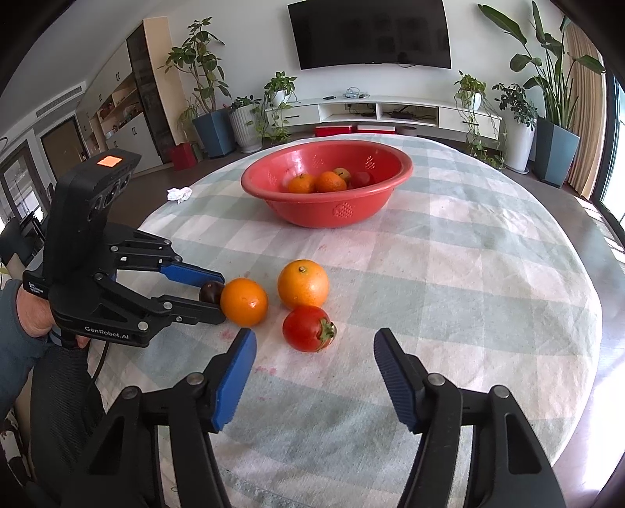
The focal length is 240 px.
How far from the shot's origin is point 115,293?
125mm

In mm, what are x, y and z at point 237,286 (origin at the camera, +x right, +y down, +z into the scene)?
(-55, 11, 169)

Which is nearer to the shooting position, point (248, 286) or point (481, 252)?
point (248, 286)

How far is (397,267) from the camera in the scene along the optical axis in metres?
0.202

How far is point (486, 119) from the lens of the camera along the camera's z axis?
116.4cm

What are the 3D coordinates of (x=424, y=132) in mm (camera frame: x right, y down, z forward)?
(1032, -1284, 1776)

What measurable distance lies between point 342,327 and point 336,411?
62mm

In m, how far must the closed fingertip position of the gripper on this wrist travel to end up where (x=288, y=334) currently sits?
0.027

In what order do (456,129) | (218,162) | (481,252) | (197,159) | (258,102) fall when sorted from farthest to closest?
(197,159)
(218,162)
(258,102)
(456,129)
(481,252)

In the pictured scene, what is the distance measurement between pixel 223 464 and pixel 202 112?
9.890 feet

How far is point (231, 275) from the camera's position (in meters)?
0.228

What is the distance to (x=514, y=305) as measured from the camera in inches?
5.82

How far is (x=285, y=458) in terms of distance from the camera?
10.6cm

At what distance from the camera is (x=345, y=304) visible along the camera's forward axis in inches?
7.23

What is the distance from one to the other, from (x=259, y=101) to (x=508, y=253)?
8.208 feet

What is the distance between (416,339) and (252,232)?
21.0 cm

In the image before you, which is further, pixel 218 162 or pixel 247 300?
pixel 218 162

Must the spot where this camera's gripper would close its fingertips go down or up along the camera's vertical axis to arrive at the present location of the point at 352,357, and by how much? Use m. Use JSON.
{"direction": "down", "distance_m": 0.021}

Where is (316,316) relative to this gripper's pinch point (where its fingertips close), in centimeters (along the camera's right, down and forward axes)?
(0.1, -0.8, 1.8)

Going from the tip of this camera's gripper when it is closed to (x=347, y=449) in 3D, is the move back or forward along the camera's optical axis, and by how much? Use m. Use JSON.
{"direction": "back", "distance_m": 0.023}

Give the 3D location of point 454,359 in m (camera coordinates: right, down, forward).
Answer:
(0.095, 0.059, 0.134)

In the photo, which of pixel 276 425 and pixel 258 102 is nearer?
pixel 276 425

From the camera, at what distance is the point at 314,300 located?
0.541 ft

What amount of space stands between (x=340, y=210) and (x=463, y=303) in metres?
0.134

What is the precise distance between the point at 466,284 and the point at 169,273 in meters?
0.260

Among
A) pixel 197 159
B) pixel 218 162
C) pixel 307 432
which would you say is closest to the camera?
pixel 307 432

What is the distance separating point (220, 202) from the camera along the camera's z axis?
1.127 ft
